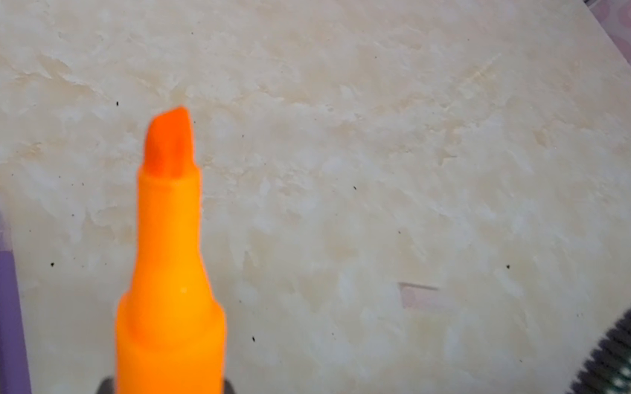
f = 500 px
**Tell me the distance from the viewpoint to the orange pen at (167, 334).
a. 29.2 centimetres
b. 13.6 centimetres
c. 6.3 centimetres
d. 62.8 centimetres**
c

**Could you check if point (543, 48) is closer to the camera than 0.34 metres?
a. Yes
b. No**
b

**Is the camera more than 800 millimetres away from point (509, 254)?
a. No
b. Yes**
a

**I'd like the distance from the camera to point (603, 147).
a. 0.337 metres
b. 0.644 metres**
b

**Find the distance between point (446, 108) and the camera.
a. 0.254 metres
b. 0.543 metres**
b

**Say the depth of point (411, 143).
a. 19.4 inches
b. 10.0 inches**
a

